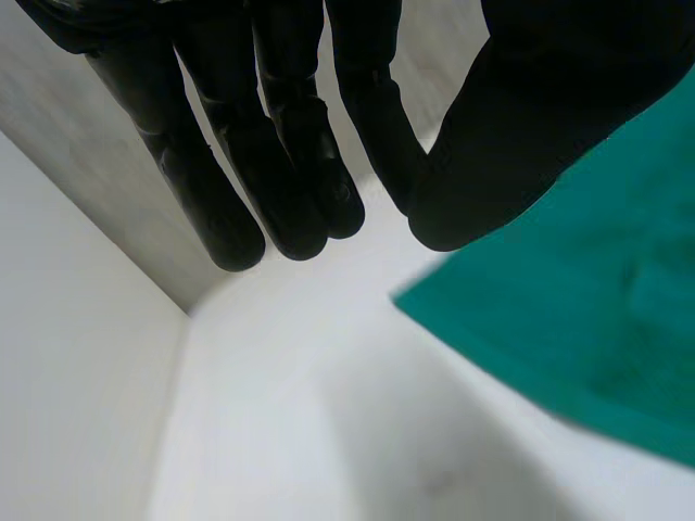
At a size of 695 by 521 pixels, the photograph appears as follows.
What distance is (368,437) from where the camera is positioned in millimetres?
296

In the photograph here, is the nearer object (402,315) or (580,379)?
(580,379)

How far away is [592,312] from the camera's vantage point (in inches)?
10.80

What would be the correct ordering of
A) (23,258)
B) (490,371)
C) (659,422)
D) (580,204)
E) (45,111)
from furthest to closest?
1. (45,111)
2. (23,258)
3. (580,204)
4. (490,371)
5. (659,422)

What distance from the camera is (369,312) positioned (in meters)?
0.417

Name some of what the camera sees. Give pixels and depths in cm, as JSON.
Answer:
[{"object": "towel", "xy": [586, 327], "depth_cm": 26.7}]

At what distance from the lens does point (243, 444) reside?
0.376m

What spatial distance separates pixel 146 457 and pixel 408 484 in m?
0.315

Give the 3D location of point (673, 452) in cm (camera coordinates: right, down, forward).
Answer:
(14.8, 8.6, 19.2)

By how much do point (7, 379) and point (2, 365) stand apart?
0.046 feet

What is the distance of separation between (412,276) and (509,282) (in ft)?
0.351

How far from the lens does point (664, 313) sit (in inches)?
9.66

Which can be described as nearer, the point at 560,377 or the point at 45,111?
the point at 560,377

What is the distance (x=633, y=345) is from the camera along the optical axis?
0.787 ft

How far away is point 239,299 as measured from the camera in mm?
660

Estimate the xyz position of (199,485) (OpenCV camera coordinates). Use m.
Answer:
(-0.130, 0.193, 0.368)

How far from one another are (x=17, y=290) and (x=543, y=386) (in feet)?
1.636

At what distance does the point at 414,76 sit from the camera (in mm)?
718
